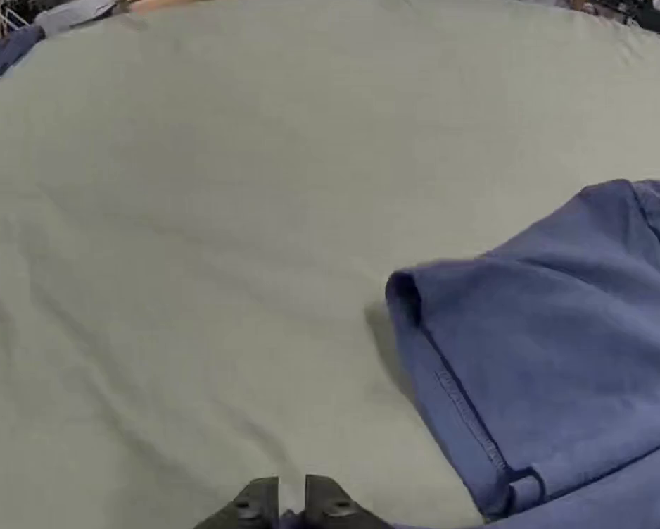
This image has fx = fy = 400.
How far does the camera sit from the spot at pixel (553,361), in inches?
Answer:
Approx. 6.5 inches.
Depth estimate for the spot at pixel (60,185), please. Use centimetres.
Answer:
Approx. 26.5 centimetres.
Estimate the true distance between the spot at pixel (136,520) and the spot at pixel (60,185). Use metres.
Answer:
Approx. 0.257 metres.
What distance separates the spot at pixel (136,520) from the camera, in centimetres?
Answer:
Approx. 12.8 centimetres.
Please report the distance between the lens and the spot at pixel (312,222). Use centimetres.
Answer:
Approx. 23.4 centimetres.
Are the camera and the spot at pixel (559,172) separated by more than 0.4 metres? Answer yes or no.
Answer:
No.
